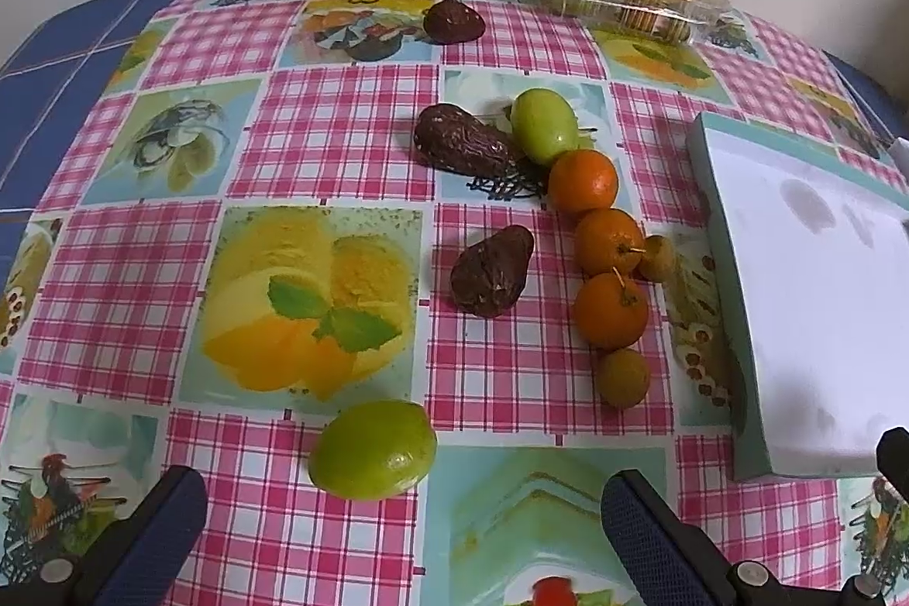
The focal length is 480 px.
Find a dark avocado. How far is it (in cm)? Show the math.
Pixel: (490, 272)
Opposite edges: (457, 260), (526, 278)
Span in the image = sqrt((526 - 457)^2 + (278 - 260)^2) = 71 px
Real span: about 3.2 cm
Distance = focal length * real span / span in the image = 480 * 3.2 / 71 = 21.6 cm
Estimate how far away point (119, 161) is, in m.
0.279
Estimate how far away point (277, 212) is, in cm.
25.1
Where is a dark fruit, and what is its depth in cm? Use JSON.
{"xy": [452, 20], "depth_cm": 28.0}
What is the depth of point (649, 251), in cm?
21.4
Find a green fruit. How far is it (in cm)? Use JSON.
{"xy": [373, 449], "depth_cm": 16.8}
